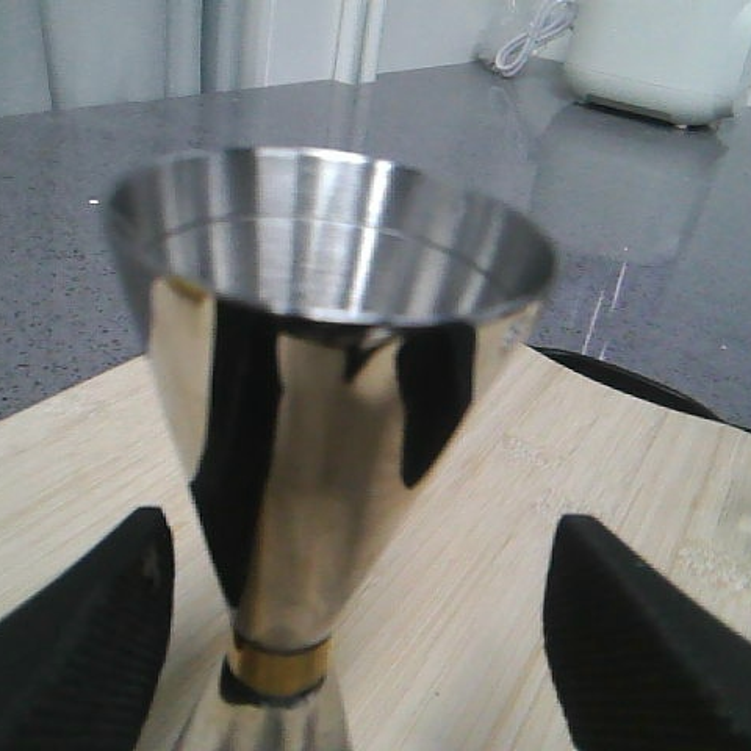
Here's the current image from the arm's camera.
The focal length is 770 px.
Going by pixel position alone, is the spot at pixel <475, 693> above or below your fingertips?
below
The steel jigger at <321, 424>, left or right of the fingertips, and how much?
left: 4 mm
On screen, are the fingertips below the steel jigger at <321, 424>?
yes
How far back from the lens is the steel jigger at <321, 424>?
approx. 68 mm
